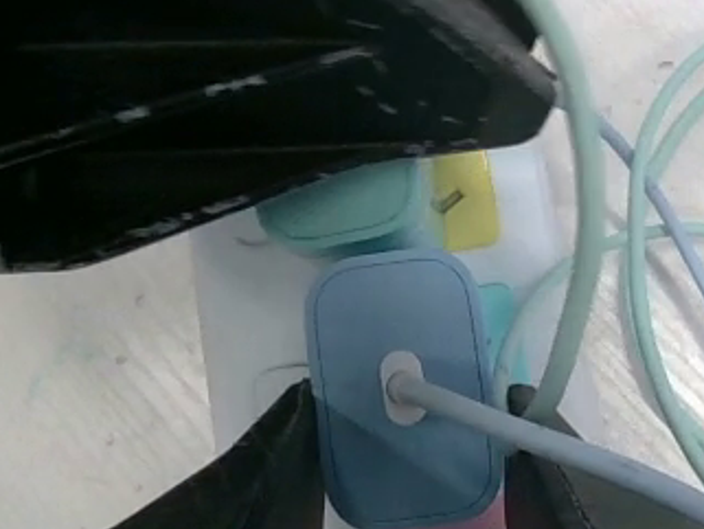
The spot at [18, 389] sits 23.0cm from the camera.
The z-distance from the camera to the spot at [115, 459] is 22.2cm.
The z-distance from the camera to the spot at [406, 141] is 12.2cm.
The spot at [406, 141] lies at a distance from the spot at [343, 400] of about 4.2cm.
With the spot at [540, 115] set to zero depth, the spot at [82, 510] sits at 9.8cm.
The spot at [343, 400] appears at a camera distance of 13.5cm.
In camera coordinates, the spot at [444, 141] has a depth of 12.4cm.
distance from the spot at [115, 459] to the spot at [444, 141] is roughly 13.9cm
